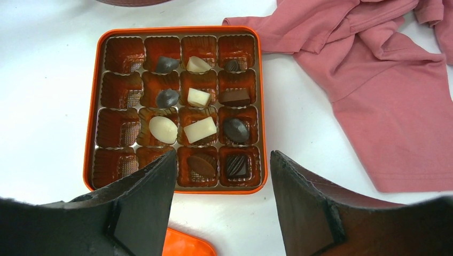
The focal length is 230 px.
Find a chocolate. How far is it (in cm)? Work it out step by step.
Pixel: (236, 132)
Endpoints: (225, 120), (246, 141)
Size in the image = sqrt((246 - 225)^2 + (141 - 120)^2) = 30 px
Real size: about 3.4 cm
Depth = focal length * real size / size in the image = 230 * 3.4 / 30 = 26.1 cm
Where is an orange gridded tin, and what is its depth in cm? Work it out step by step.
Pixel: (123, 146)
Endpoints: (90, 110), (263, 110)
Size in the image = 263 - 90 = 173 px
Real size: about 18.2 cm
Depth = focal length * real size / size in the image = 230 * 18.2 / 173 = 24.2 cm
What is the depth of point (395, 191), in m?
0.272
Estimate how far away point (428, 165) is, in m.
0.278
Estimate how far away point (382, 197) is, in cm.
27.6
